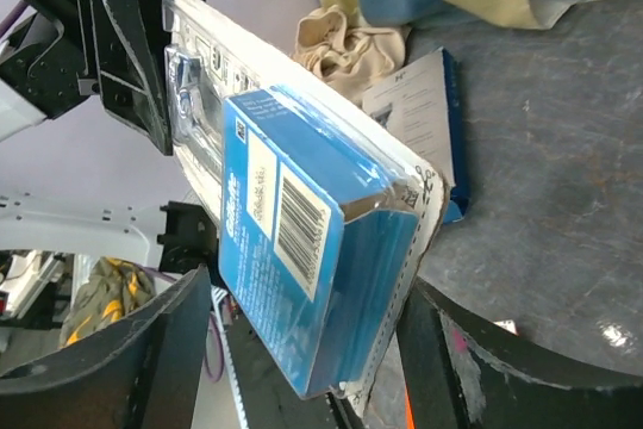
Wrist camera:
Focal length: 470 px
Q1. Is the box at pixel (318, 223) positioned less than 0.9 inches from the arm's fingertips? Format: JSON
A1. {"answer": false}

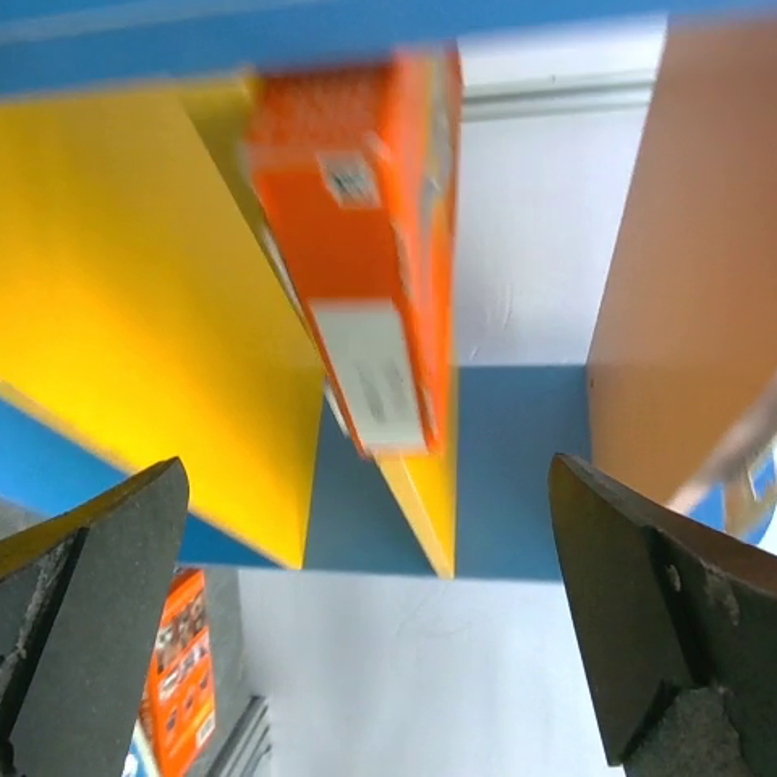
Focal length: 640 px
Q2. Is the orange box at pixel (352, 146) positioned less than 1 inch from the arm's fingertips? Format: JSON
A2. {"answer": false}

